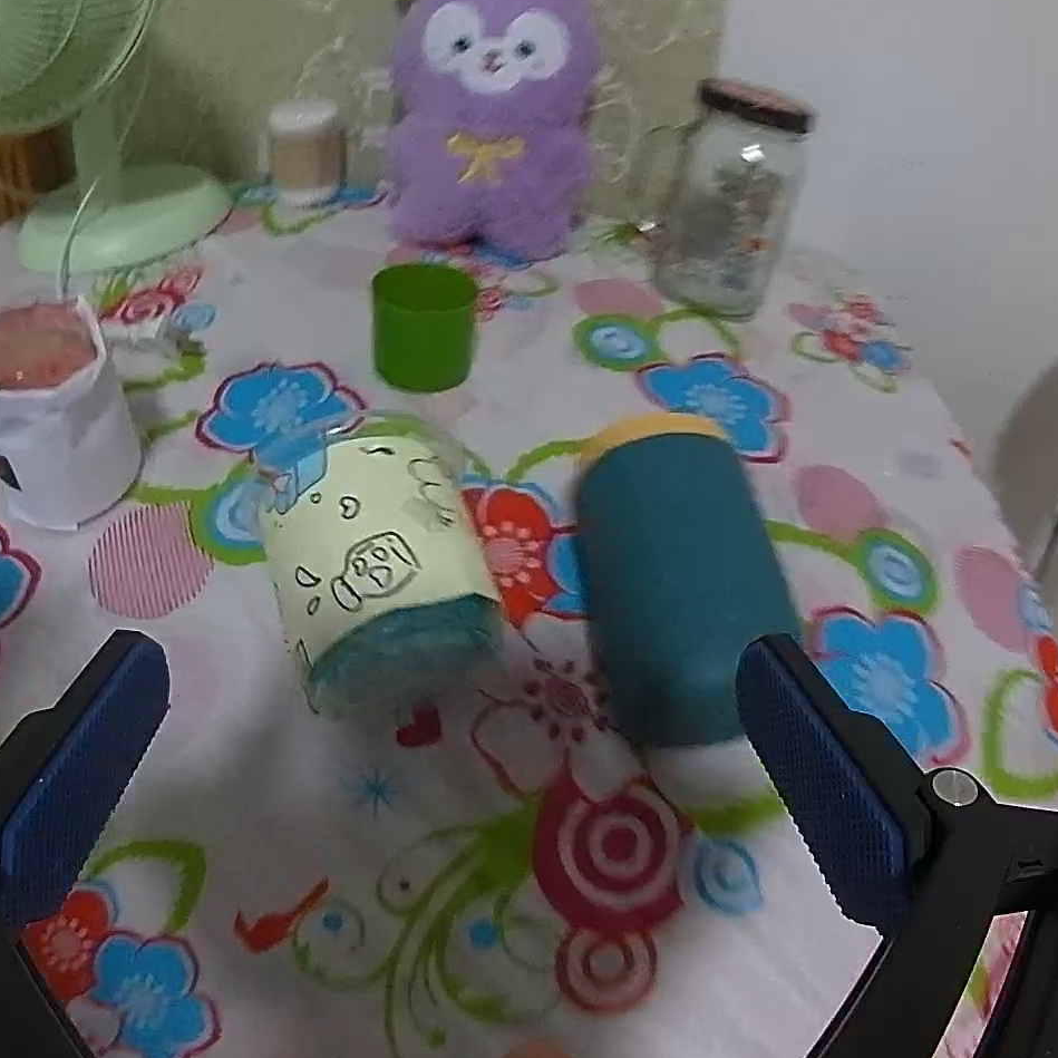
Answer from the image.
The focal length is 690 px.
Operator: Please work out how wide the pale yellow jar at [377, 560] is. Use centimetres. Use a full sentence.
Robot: The pale yellow jar at [377, 560] has a width of 5.9 centimetres.
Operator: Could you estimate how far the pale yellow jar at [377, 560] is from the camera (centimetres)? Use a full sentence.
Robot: In this image, the depth of the pale yellow jar at [377, 560] is roughly 17.3 centimetres.
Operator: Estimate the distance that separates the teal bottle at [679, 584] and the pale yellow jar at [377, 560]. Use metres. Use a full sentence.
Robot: The Euclidean distance from the teal bottle at [679, 584] to the pale yellow jar at [377, 560] measures 0.088 metres.
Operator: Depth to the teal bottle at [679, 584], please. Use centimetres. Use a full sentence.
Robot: From the lens, the teal bottle at [679, 584] is about 19.1 centimetres away.
